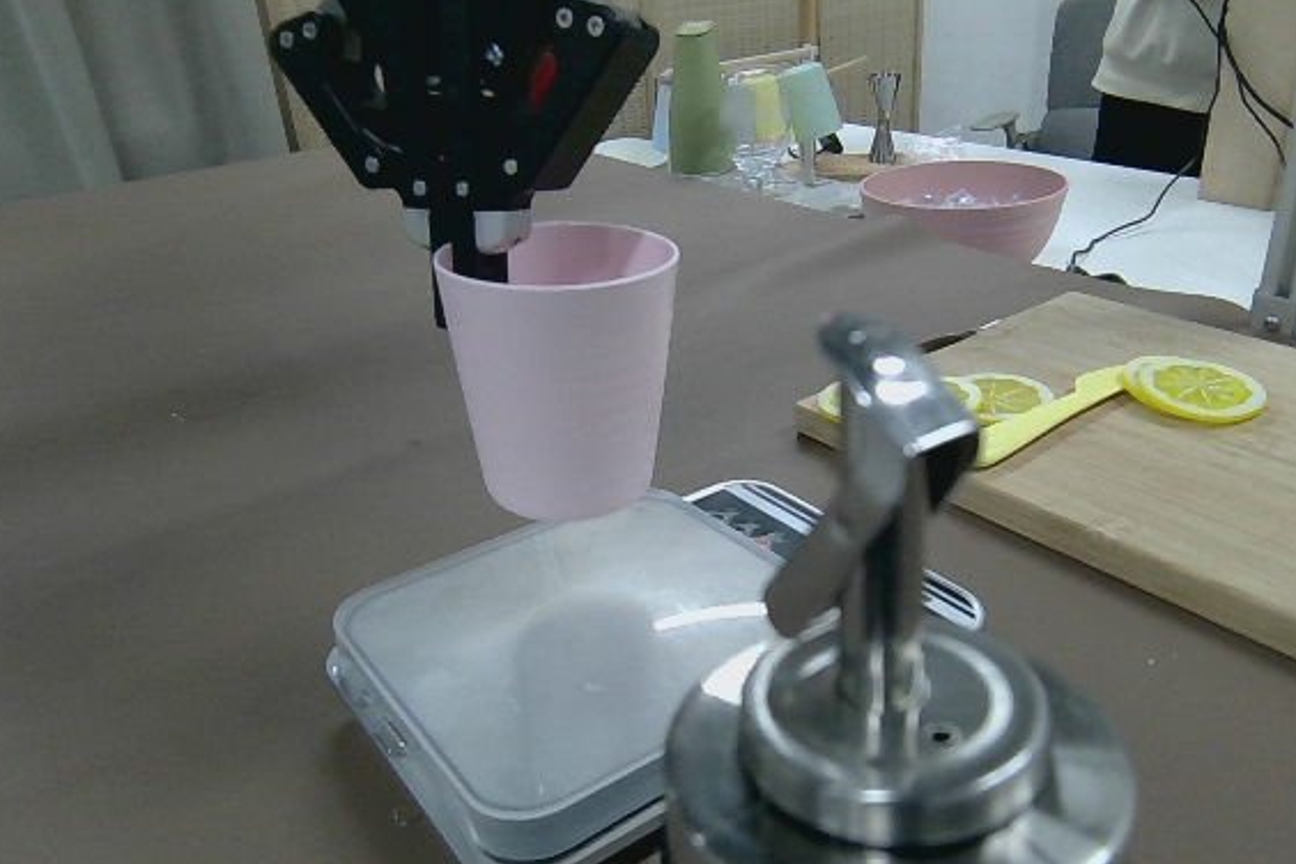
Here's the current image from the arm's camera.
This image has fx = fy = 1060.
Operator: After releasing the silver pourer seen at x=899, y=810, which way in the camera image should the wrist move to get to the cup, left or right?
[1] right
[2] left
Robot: 2
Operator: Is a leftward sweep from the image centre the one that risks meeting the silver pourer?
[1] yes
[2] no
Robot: 2
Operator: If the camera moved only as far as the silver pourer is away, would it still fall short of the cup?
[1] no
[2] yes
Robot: 2
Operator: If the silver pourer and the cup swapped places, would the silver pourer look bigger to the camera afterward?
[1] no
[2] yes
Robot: 1
